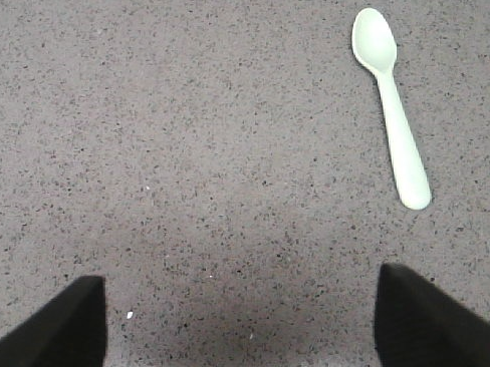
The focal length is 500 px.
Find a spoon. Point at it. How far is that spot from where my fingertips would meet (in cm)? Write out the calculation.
Where the fingertips would meet: pixel (240, 301), depth ≈ 12.0 cm
Spoon: pixel (374, 42), depth ≈ 37.5 cm
Forward = object depth - fingertip depth = 37.5 - 12.0 = 25.5 cm
Right of the fingertips ≈ 10.0 cm
Down from the fingertips ≈ -13.1 cm
Total distance = √(forward² + right² + down²) = √(25.5² + 10.0² + (-13.1)²) = 30.4 cm
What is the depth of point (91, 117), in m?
0.359
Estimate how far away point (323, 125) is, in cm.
36.3
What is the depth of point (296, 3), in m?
0.397
